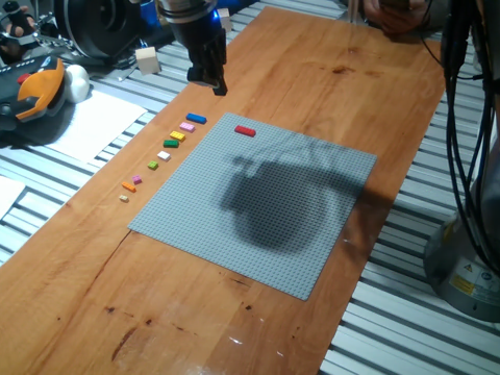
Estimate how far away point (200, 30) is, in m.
0.706
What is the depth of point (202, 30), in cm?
70.8
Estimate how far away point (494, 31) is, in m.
0.493
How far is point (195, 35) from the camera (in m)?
0.711
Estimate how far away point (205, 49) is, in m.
0.752
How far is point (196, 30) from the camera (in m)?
0.704
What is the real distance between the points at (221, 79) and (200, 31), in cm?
13.3
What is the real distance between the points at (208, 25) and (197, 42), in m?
0.031
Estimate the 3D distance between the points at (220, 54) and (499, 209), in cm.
49.2
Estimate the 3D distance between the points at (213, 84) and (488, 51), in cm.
43.4
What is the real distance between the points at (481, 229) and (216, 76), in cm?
47.8
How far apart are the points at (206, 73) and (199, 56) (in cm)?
6.8
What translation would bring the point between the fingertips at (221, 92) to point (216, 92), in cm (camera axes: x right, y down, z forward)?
-0.6, 0.5, -2.3
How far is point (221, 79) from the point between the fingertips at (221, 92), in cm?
2.7
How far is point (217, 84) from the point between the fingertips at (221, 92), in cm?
3.6
